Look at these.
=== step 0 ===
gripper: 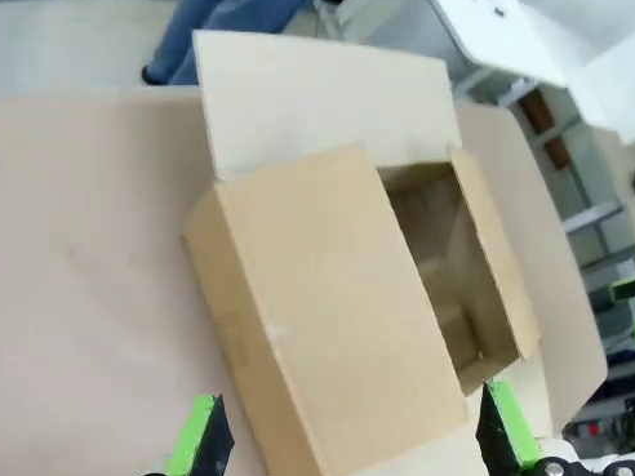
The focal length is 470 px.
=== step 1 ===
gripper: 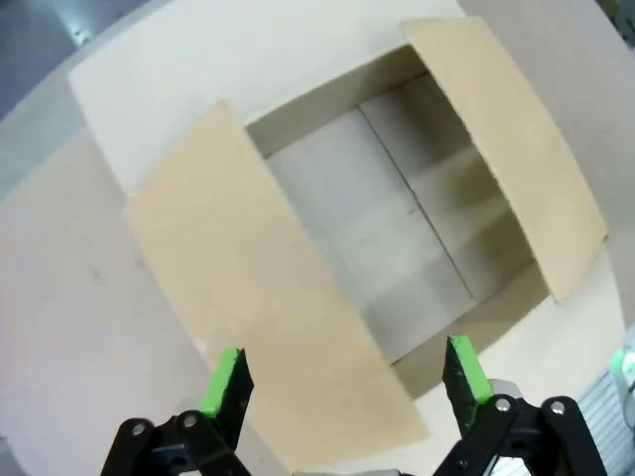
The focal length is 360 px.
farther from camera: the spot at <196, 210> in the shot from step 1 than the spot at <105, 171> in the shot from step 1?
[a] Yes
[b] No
b
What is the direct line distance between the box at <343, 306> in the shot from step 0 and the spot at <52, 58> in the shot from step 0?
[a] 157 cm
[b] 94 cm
a
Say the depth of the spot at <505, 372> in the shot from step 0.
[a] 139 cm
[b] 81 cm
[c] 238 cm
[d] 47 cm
d
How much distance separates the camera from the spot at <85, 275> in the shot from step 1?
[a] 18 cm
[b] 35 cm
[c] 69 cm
b
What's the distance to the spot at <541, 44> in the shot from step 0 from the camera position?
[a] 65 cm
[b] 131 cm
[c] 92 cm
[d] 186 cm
b
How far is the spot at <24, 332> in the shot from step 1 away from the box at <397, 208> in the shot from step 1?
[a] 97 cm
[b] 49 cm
b
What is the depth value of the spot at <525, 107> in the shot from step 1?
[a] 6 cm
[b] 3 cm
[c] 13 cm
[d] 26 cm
d
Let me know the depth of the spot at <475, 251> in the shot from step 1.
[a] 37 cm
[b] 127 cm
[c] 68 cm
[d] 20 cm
a
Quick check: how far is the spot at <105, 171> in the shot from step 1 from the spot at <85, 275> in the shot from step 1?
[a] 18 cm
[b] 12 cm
b
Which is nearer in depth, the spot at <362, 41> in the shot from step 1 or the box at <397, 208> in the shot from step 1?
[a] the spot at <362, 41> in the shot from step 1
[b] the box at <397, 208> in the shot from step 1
a
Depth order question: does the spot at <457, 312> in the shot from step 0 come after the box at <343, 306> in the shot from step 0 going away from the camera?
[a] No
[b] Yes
b
